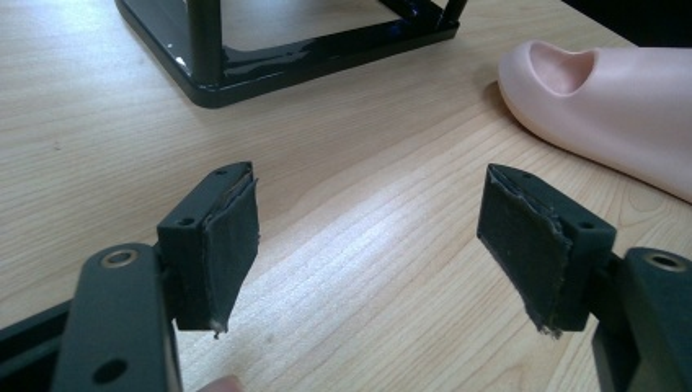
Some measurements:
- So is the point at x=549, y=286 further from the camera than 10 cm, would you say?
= No.
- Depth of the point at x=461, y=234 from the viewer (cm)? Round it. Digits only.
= 19
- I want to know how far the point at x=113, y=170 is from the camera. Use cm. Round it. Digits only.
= 17
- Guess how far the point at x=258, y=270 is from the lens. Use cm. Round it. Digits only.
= 15
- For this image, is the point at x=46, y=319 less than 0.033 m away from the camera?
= No.
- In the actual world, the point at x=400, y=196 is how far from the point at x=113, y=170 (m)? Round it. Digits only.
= 0.15
